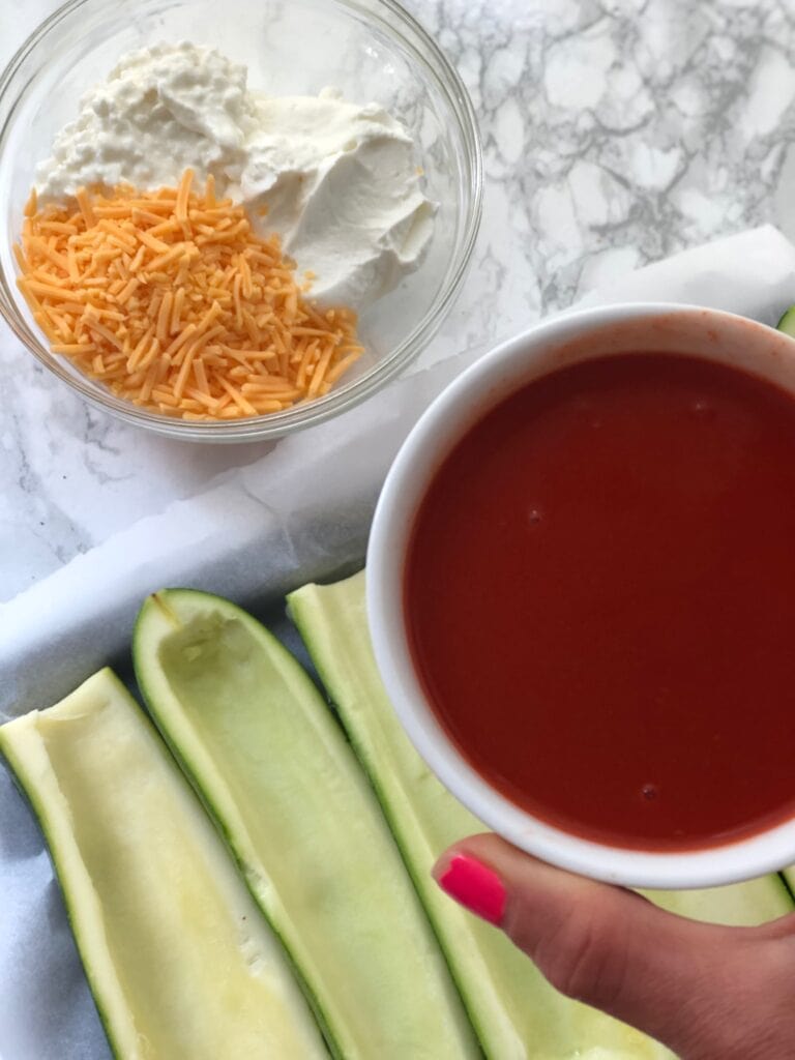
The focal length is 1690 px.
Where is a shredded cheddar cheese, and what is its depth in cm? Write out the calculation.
Position in the image: (179, 303)
Opposite edges: (24, 236), (342, 373)
Apparent size = sqrt((342 - 24)**2 + (373 - 236)**2) = 346 px
Physical size ~ 10.2 cm
Distance = focal length * physical size / apparent size = 1690 * 10.2 / 346 = 49.8 cm
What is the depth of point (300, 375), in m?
0.504
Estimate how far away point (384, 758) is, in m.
0.492
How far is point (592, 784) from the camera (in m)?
0.408
